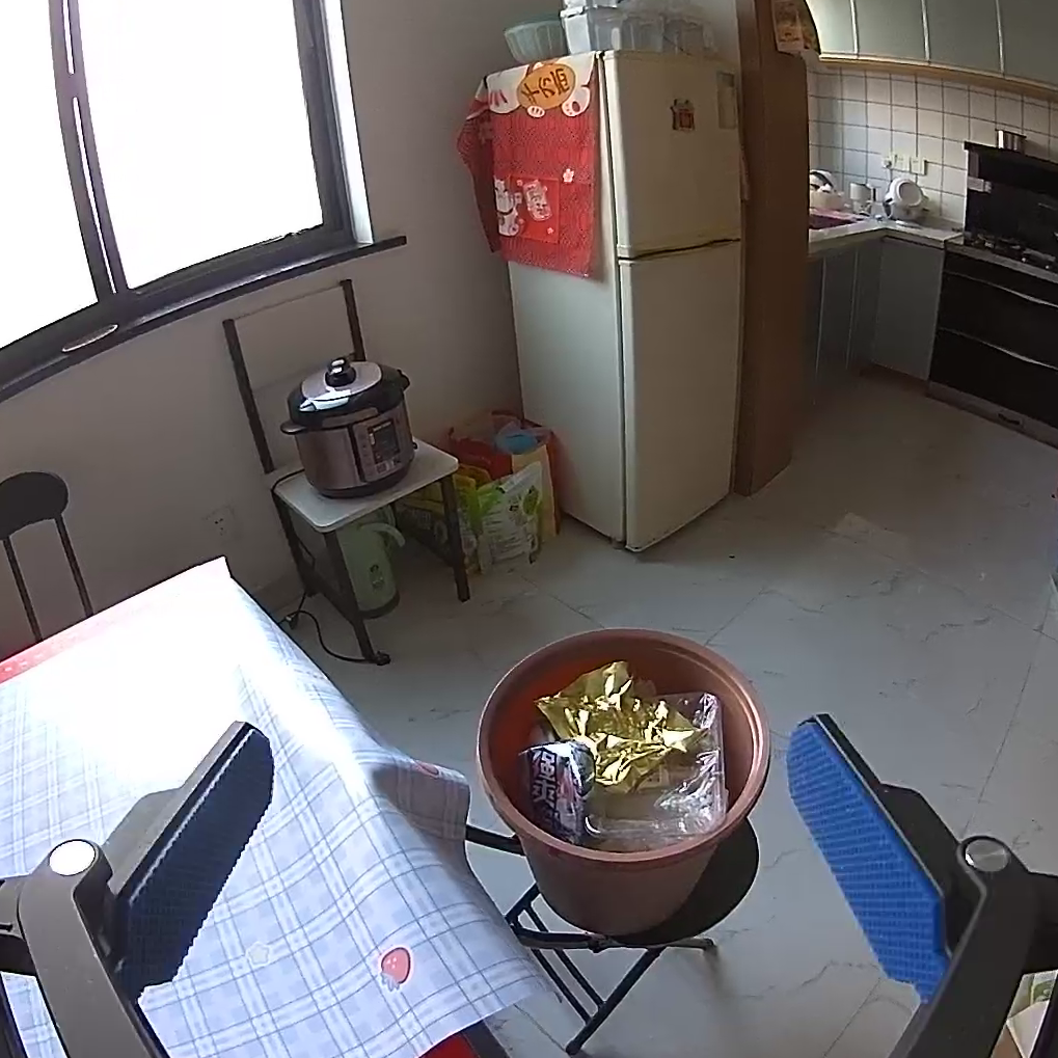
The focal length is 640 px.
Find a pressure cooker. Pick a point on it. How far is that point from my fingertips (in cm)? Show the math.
Where the fingertips would meet: pixel (531, 716), depth ≈ 12.9 cm
Pressure cooker: pixel (348, 418), depth ≈ 131.5 cm
Ahead = object depth - fingertip depth = 131.5 - 12.9 = 118.6 cm
Right of the fingertips ≈ -38.2 cm
Down from the fingertips ≈ -29.6 cm
Distance = √(ahead² + right² + down²) = √(118.6² + (-38.2)² + (-29.6)²) = 128.1 cm
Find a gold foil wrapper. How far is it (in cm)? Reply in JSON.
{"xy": [630, 732], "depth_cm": 57.9}
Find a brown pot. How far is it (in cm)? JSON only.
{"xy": [601, 892], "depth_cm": 50.4}
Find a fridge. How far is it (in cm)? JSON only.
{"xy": [630, 353], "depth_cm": 150.4}
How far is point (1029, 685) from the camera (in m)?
1.26
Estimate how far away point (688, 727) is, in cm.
56.8
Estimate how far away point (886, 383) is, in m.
2.80
